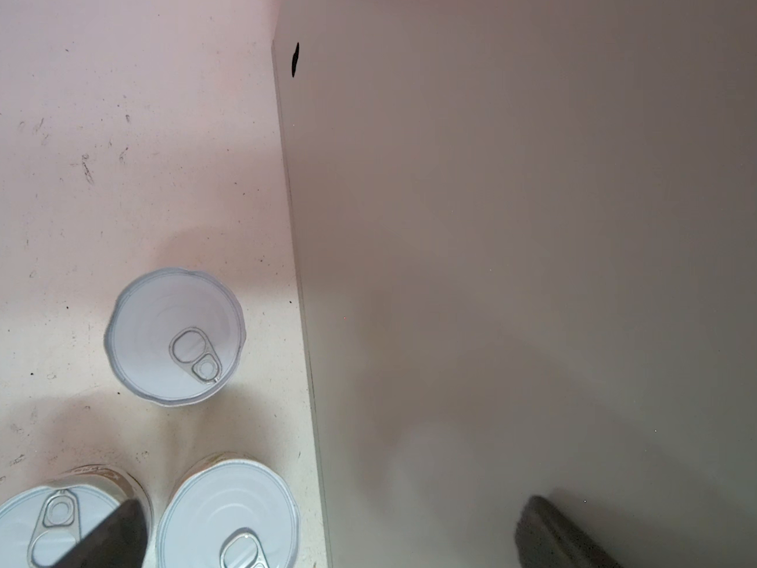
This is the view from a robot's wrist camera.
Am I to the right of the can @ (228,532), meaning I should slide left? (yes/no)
Yes
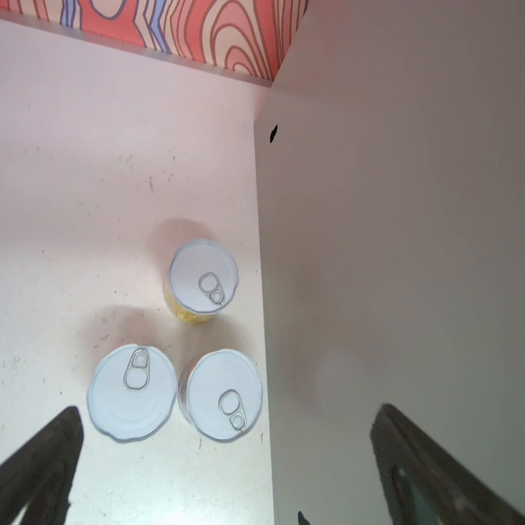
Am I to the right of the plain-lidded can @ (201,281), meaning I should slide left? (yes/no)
Yes
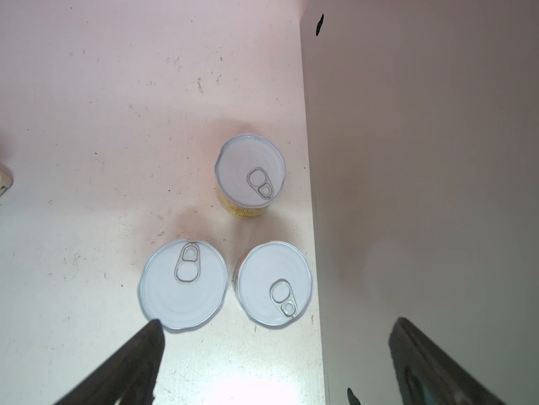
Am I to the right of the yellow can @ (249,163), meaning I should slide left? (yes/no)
Yes
